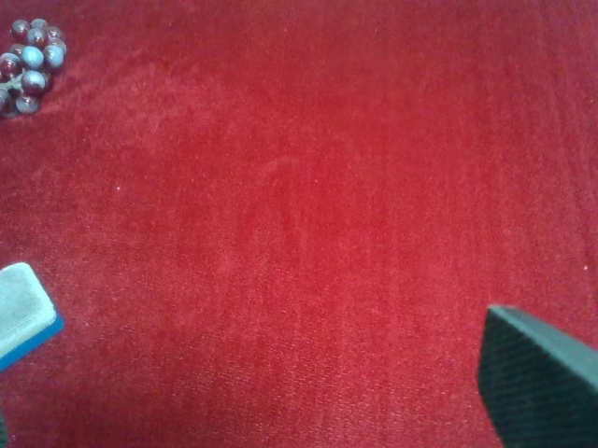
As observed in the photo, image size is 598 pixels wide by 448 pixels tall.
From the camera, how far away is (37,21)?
1.676 ft

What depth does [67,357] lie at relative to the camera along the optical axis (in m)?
0.38

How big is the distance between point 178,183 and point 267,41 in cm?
16.1

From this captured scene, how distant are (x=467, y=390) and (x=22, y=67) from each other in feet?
1.39

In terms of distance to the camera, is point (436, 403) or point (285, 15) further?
point (285, 15)

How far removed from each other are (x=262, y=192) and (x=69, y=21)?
274 mm

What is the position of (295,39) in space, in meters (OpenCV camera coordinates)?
(-0.008, -0.173, 0.507)

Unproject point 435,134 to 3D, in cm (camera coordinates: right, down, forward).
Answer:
(10.2, -7.9, 44.5)

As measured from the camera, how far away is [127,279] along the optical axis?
1.324ft

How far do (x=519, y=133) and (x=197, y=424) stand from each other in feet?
1.02

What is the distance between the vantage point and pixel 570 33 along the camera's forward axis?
1.593 feet

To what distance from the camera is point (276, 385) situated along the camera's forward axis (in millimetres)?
359

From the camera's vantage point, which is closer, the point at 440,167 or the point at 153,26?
the point at 440,167

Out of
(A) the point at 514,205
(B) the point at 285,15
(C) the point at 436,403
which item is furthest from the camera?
(B) the point at 285,15

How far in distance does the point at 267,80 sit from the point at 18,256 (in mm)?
238

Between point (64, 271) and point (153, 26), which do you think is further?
point (153, 26)

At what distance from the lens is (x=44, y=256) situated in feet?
1.37

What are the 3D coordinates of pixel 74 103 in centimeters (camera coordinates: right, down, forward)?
(-19.4, -11.3, 48.9)

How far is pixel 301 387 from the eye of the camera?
14.07 inches

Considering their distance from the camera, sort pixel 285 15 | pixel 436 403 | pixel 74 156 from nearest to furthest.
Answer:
pixel 436 403, pixel 74 156, pixel 285 15

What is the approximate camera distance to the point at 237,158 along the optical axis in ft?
1.47

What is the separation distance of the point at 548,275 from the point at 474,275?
0.05 m

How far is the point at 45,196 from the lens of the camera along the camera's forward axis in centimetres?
44.4
